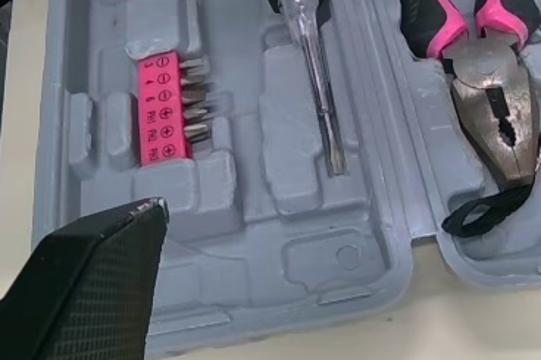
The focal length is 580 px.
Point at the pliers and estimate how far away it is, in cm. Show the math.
Pixel: (491, 84)
Opposite edges: (407, 39), (536, 4)
Size in pixels = √((536 − 407)² + (39 − 4)²) = 134 px
True size ≈ 4.7 cm
Distance from the camera = focal length × true size / size in pixels = 580 × 4.7 / 134 = 20.3 cm
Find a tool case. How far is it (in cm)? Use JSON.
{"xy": [280, 246], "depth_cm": 19.1}
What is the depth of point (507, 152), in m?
0.185
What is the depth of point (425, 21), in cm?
20.8
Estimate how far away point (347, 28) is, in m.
0.212
